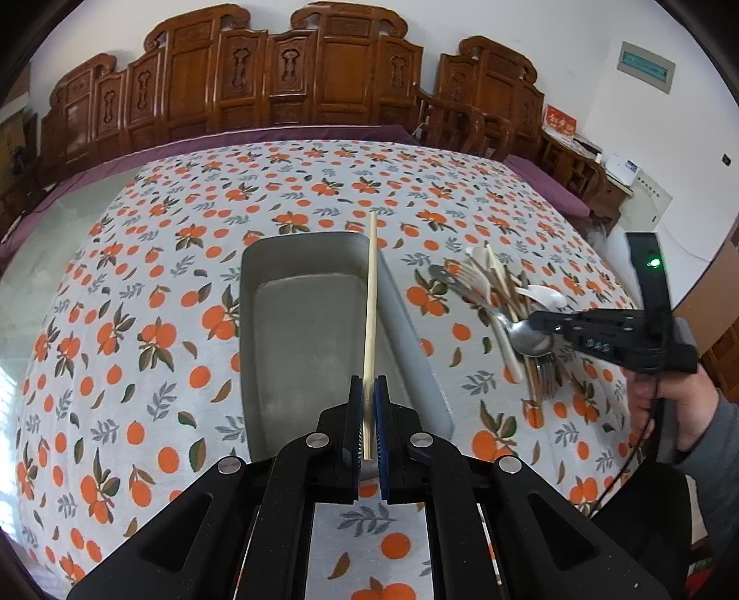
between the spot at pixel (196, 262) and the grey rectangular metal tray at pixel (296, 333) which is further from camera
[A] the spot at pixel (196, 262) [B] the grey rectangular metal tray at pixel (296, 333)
A

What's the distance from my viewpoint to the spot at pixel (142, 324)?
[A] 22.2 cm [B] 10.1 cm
A

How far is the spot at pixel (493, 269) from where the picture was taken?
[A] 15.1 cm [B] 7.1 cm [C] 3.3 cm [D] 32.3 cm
D

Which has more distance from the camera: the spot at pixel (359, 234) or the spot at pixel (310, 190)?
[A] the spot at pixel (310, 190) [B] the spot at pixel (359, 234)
A

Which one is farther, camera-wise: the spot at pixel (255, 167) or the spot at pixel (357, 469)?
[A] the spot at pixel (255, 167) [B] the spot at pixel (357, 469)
A

